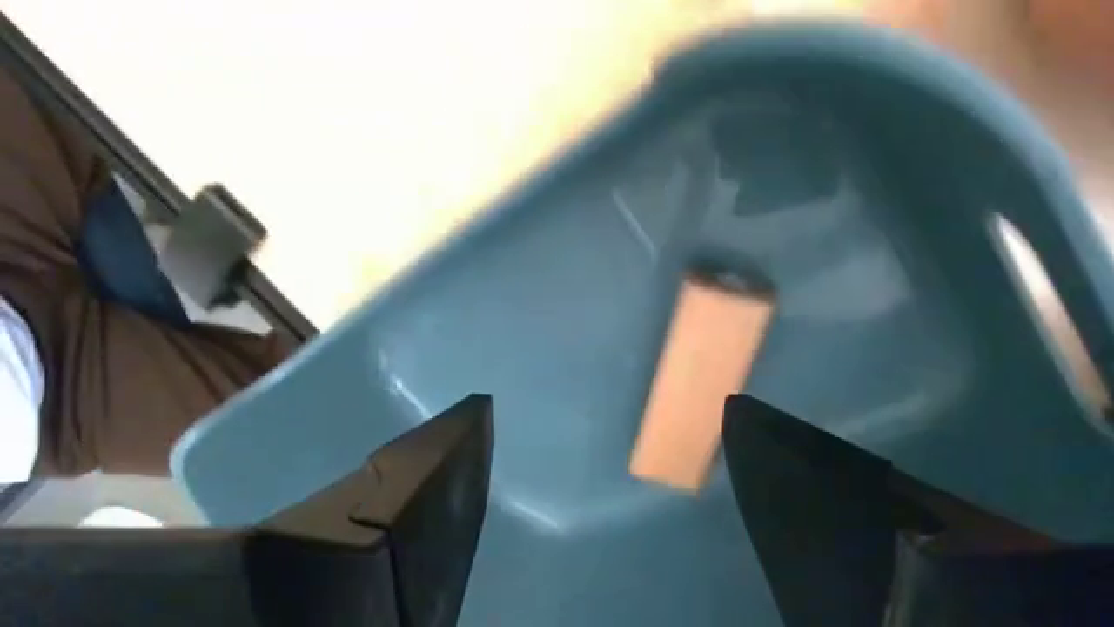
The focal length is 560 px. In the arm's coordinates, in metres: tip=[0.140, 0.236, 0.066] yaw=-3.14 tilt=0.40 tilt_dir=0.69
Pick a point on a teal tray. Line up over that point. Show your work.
Teal tray: at (524, 331)
Where the gripper would land: (671, 249)
Error right in the picture ≈ -0.045 m
Error up in the picture ≈ -0.037 m
Picture right, in the arm's axes = (cos(yaw), sin(yaw)) = (cos(-3.14), sin(-3.14)) = (-1.000, -0.002)
Picture up, in the arm's axes = (-sin(yaw), cos(yaw)) = (0.002, -1.000)
Move = error right × picture right + error up × picture up = -0.045 × (-1.000, -0.002) + (-0.037) × (0.002, -1.000) = (0.045, 0.037) m
Target = tip + move = (0.140, 0.236) + (0.045, 0.037) = (0.185, 0.273) m
Distance to move = √(0.045² + 0.037²) = 0.058 m
Lined up before the move (within 0.02 m)? 0.058 ≥ 0.02, so no
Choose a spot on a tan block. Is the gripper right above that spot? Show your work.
Tan block: at (697, 373)
Where the gripper would land: (671, 249)
Error right in the picture ≈ 0.014 m
Error up in the picture ≈ -0.030 m
Picture right, in the arm's axes = (cos(yaw), sin(yaw)) = (cos(-3.14), sin(-3.14)) = (-1.000, -0.002)
Picture up, in the arm's axes = (-sin(yaw), cos(yaw)) = (0.002, -1.000)
Move = error right × picture right + error up × picture up = 0.014 × (-1.000, -0.002) + (-0.030) × (0.002, -1.000) = (-0.014, 0.030) m
Target = tip + move = (0.140, 0.236) + (-0.014, 0.030) = (0.126, 0.266) m
Distance to move = √((-0.014)² + 0.030²) = 0.033 m
Lined up (within 0.02 m)? 0.033 ≥ 0.02, so no
